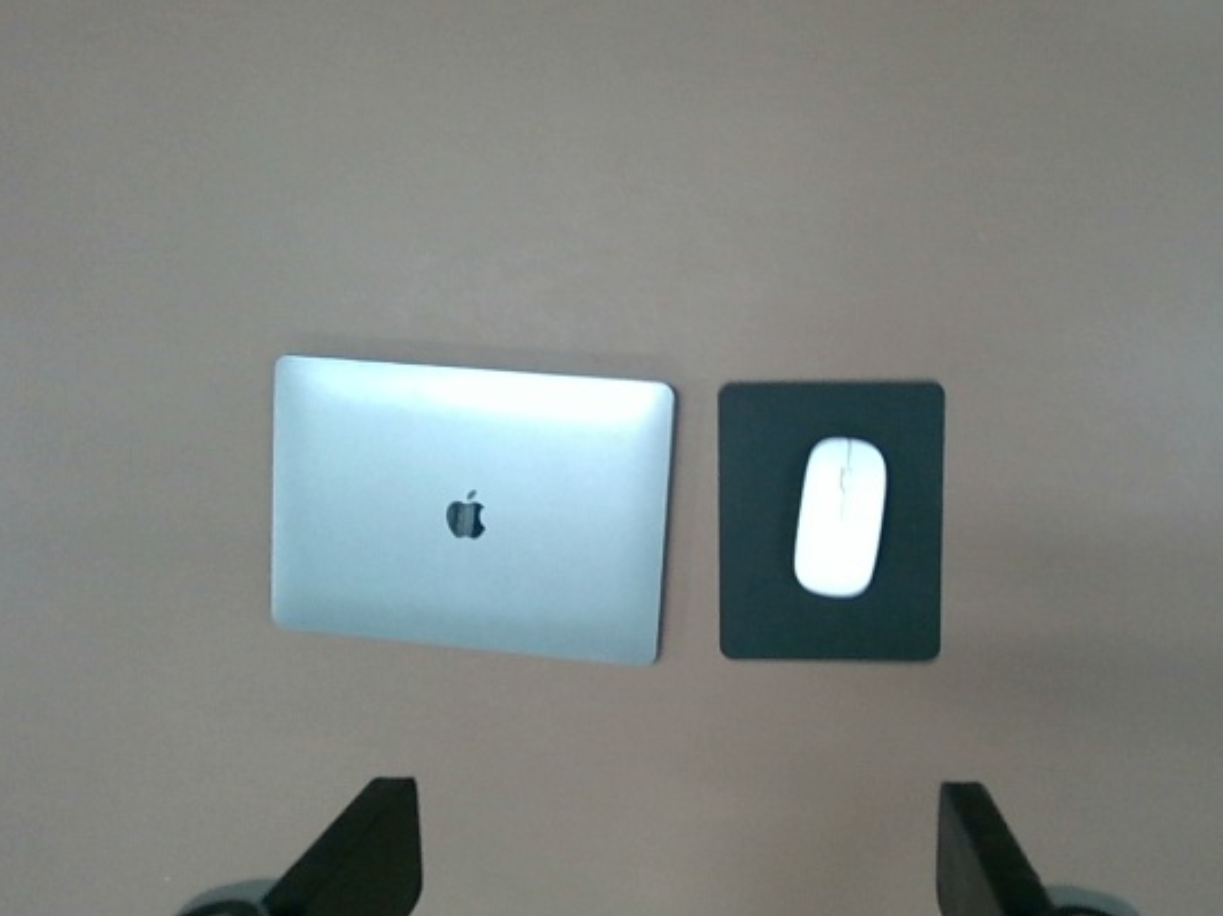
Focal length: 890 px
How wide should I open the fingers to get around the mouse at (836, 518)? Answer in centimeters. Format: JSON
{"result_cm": 5.9}

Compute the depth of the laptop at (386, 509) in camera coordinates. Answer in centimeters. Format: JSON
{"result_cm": 66.6}

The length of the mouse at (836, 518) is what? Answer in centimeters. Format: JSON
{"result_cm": 11.2}

